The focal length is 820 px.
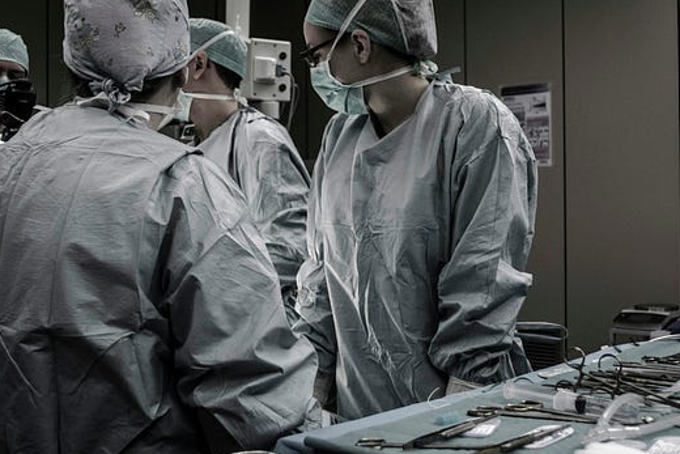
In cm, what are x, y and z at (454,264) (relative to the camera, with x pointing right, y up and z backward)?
(25, -8, -182)

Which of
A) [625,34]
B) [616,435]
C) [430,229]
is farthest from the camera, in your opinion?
[625,34]

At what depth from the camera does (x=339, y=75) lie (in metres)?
2.09

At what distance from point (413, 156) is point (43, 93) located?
4.20 meters

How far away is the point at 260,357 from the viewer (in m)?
1.29

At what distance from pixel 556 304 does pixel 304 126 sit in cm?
248

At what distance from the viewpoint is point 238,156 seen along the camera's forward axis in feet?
8.71

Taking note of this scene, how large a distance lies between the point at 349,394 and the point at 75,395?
0.90 m

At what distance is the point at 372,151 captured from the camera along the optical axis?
2027mm

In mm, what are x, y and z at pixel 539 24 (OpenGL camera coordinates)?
(1244, 1264, -5077)

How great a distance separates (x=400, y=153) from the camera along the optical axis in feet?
6.55

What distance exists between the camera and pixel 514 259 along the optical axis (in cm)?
189

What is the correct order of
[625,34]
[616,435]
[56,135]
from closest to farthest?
[616,435], [56,135], [625,34]

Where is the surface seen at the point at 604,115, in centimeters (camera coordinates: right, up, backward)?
(157, 66, -482)

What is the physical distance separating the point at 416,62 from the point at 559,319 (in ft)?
11.0

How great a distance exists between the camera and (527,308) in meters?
5.24

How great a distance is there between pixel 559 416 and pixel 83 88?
1.00 m

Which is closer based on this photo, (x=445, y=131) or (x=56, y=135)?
(x=56, y=135)

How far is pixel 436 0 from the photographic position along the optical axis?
18.2ft

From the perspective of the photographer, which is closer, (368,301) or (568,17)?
(368,301)

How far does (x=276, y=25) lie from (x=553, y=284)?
10.0ft

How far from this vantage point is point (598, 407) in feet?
4.33

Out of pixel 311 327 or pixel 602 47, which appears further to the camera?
pixel 602 47
